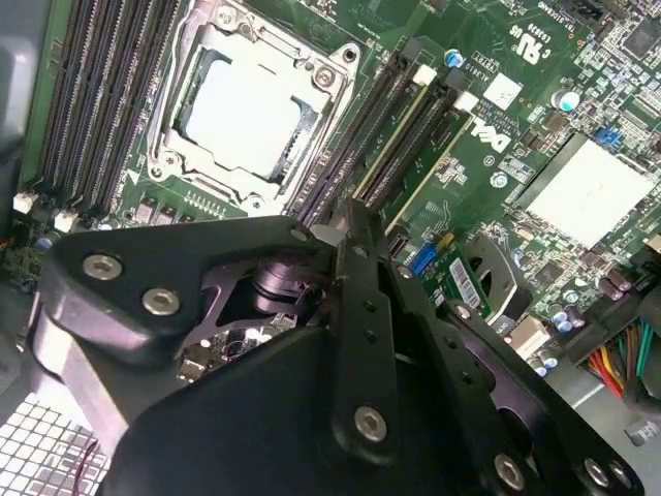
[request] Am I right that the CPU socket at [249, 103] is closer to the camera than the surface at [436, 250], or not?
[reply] Yes.
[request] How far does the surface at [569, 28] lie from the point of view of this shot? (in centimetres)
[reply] Approximately 16.8 centimetres.
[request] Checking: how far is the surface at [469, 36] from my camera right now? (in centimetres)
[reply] 17.0 centimetres from the camera.
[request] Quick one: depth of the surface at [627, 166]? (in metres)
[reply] Close to 0.188 metres.
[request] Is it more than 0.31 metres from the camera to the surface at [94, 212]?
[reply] No.
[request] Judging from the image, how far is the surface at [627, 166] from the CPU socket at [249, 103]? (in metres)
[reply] Looks like 0.176 metres.
